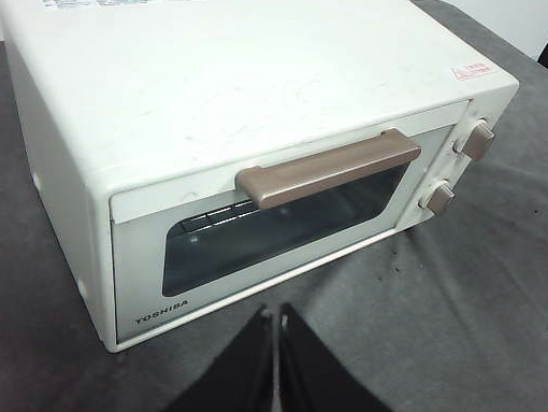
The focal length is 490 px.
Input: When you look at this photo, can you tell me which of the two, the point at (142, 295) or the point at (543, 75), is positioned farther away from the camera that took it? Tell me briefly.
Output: Probably the point at (543, 75).
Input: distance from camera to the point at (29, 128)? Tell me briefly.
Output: 38.1 centimetres.
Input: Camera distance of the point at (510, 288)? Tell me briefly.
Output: Maybe 53.2 centimetres.
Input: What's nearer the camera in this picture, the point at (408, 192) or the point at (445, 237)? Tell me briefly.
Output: The point at (408, 192).
